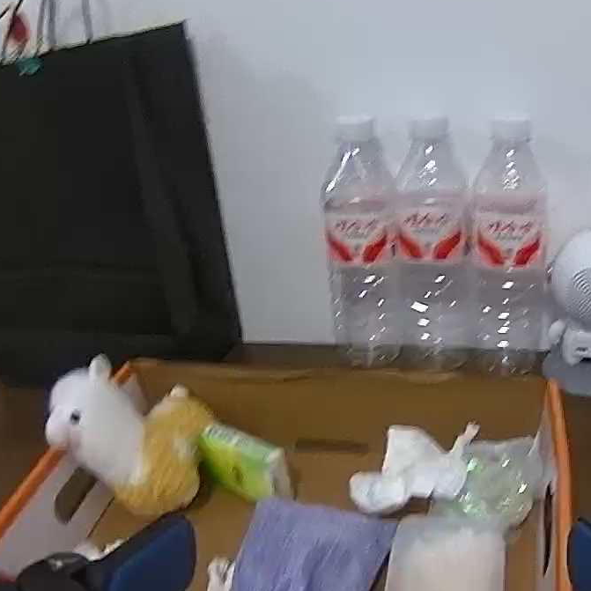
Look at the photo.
### Need depth of the purple cloth from the camera.
0.347m.

### Which is nearer to us in this shot, the black paper bag or the plush alpaca?
The plush alpaca.

### Let me know whether the green packet exceeds 0.1m in width. Answer yes or no.
No.

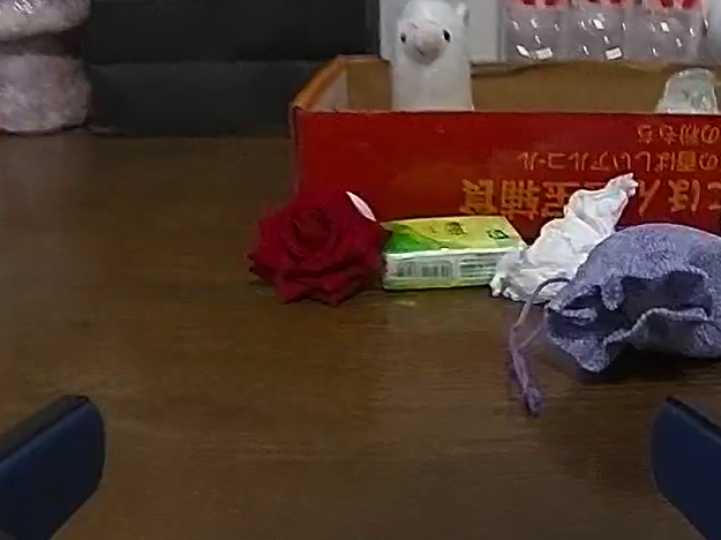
### Need depth of the dark red fabric rose from the camera.
0.371m.

### Which is nearer to us in this shot, the white plush alpaca or the brown wooden table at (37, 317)?
The brown wooden table.

### Let me know whether the dark red fabric rose exceeds 0.1m in width. Answer yes or no.
No.

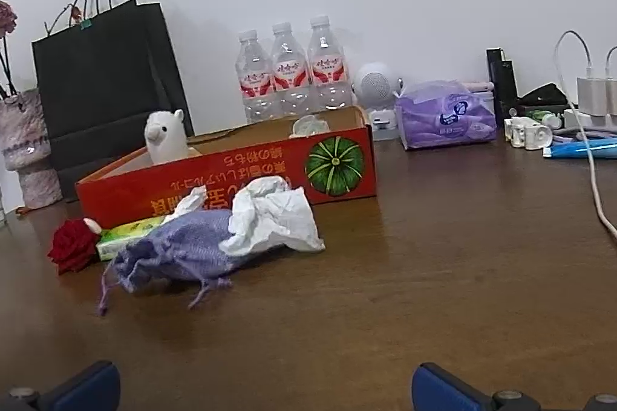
### Need depth of the lilac knitted drawstring pouch from the camera.
0.311m.

### Let me know whether the crumpled white tissue paper exceeds 0.1m in width. Answer yes or no.
No.

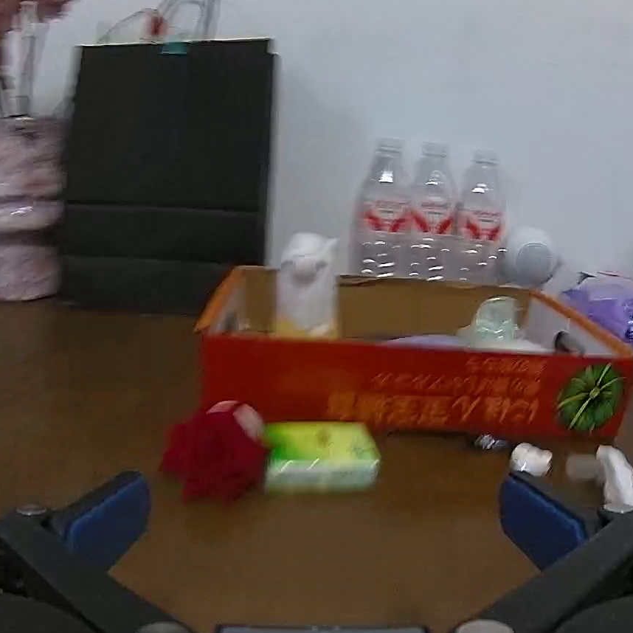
### Need depth of the flower vase from the camera.
0.583m.

### Let me know whether the green tissue pack exceeds 0.1m in width. Answer yes or no.
No.

